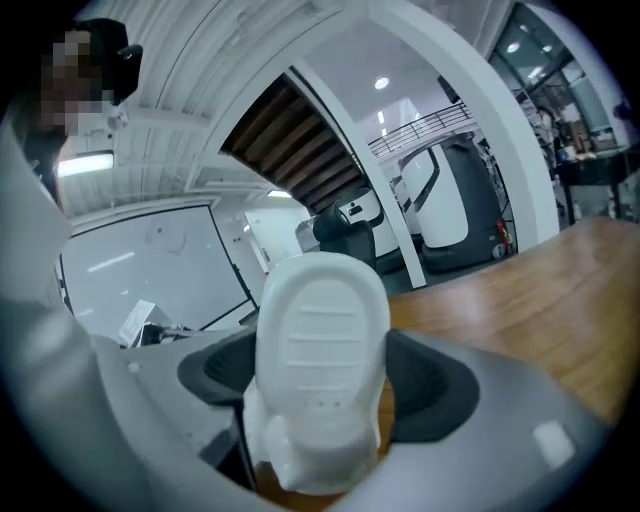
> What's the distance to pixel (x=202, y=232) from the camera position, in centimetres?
Approx. 99.0 centimetres.
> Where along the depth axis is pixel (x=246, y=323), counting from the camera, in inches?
Approx. 90.5 inches.
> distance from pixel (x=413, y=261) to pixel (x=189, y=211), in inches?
Approx. 65.8 inches.
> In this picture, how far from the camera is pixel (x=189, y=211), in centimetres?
Approx. 93.4 centimetres.
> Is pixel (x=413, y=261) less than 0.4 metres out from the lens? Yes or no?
No.
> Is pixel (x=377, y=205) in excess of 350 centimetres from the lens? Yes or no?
No.
